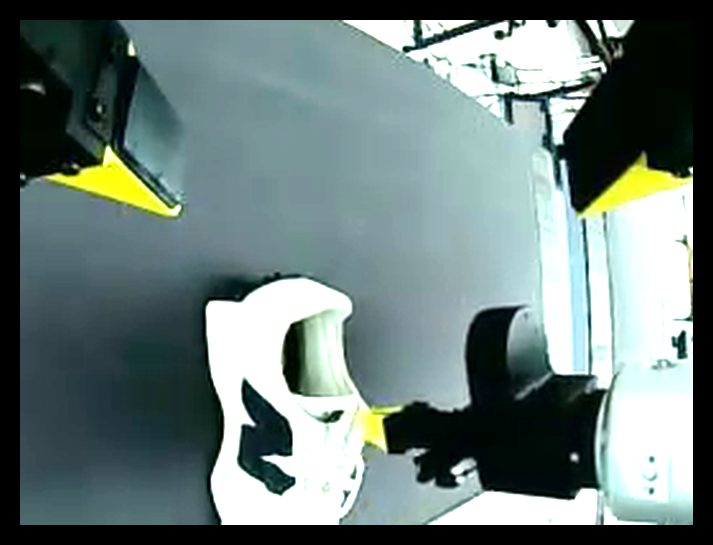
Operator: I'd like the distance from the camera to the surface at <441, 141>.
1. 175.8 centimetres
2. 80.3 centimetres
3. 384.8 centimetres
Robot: 2
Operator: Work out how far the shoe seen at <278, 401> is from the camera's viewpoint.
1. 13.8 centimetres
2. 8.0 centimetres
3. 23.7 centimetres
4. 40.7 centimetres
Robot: 4
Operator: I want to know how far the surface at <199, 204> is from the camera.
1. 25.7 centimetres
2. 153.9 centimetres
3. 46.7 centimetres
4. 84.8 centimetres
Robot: 3
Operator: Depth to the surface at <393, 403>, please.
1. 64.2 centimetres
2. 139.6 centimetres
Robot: 1
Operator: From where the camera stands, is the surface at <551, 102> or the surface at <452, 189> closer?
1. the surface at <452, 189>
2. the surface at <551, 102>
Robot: 1
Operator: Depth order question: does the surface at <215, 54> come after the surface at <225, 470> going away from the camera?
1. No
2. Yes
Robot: 2
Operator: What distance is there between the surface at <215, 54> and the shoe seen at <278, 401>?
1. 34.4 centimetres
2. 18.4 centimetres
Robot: 1
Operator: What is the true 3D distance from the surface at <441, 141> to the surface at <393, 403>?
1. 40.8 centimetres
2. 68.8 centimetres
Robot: 1
